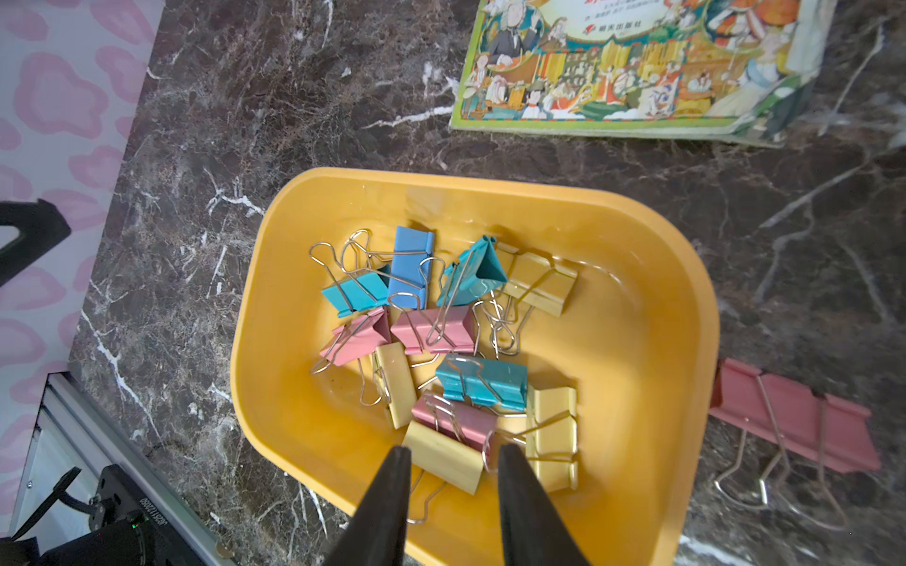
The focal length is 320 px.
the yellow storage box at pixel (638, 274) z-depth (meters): 0.16
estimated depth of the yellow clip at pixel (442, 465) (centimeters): 18
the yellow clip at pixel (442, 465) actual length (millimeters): 50
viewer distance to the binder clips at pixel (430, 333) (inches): 8
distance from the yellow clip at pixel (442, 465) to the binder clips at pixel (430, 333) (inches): 3
